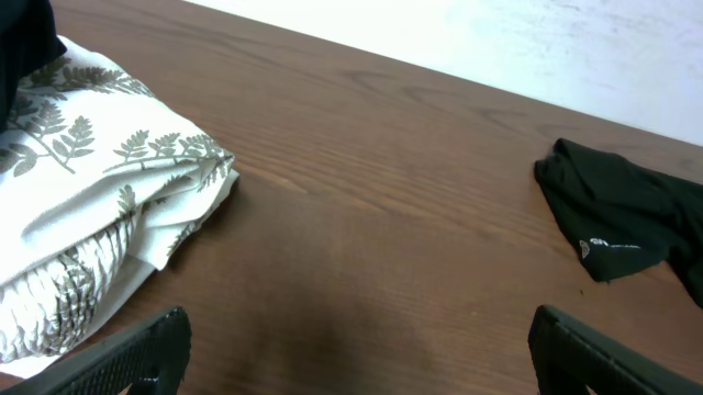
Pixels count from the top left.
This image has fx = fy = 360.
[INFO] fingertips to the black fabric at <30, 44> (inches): 7
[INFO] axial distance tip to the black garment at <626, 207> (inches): 9
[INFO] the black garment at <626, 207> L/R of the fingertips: right
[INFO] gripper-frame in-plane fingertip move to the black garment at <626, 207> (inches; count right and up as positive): [11, -4]
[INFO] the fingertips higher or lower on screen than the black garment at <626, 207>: lower
